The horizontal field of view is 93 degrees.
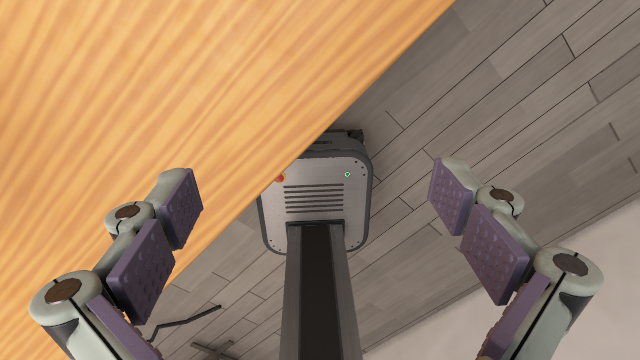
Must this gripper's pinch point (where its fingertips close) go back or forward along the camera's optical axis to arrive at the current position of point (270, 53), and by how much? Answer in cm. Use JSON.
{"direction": "forward", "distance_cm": 22.0}

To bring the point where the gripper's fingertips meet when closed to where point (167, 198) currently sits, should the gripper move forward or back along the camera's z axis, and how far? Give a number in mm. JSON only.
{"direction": "back", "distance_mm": 27}

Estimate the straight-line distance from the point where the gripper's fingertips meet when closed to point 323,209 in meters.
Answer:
0.972

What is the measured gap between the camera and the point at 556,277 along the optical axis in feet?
0.257

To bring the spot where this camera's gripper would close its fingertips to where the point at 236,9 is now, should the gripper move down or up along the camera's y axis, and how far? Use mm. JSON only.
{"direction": "up", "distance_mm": 189}

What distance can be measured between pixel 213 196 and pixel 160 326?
1.774 m

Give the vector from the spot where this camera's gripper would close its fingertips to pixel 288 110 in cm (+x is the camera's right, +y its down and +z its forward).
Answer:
(-3.9, -9.2, 25.8)

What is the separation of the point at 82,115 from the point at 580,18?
4.693 feet

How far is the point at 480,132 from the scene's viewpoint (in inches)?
48.90

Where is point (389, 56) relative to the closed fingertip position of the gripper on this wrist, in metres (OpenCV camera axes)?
(0.086, -0.151, 0.227)

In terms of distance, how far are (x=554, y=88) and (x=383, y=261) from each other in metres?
1.067

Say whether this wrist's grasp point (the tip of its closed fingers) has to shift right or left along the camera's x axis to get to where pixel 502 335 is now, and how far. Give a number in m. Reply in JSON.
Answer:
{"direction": "right", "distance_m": 0.042}

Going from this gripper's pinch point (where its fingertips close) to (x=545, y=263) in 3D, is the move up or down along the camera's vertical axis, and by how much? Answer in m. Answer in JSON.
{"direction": "down", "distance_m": 0.021}

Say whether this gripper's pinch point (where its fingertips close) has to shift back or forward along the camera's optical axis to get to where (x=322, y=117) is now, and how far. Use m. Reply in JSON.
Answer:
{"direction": "forward", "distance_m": 0.265}

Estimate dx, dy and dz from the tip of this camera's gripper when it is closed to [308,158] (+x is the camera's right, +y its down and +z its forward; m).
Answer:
(-0.036, -0.072, 0.853)

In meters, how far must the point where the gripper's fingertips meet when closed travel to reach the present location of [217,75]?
0.291

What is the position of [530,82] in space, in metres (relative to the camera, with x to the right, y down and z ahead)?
(0.792, -0.367, 1.141)

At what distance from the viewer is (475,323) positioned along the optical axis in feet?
5.507

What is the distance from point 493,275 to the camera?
9.7cm

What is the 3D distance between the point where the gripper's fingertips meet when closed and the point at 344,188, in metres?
0.925
